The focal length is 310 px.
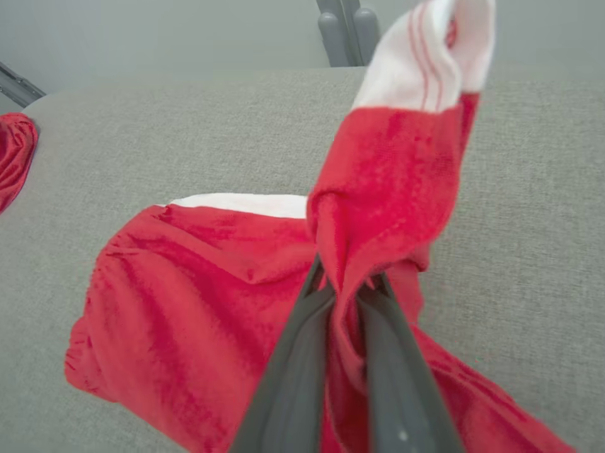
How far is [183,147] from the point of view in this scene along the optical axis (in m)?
0.303

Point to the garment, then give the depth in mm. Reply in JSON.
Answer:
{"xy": [183, 302], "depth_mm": 173}

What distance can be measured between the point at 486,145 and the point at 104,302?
253mm

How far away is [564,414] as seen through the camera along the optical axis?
0.129m

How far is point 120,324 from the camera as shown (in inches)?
6.83

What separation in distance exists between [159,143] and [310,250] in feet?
0.745

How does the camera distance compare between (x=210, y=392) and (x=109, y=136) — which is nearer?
(x=210, y=392)

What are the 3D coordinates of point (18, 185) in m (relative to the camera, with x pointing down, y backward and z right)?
(-0.048, -0.379, -0.326)

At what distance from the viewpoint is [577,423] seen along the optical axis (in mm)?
126

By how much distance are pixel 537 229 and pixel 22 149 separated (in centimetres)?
53.1

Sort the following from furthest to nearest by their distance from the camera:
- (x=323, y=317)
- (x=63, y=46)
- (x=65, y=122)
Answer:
(x=63, y=46)
(x=65, y=122)
(x=323, y=317)

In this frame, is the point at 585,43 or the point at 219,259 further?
the point at 585,43

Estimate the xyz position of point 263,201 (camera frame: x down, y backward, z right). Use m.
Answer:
(-0.018, -0.231, -0.027)

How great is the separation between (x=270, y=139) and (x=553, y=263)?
0.722 feet

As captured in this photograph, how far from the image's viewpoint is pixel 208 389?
15.7 cm

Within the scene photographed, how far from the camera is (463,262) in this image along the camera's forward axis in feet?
0.560

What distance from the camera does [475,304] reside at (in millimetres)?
160

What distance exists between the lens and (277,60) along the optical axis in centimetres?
66.8
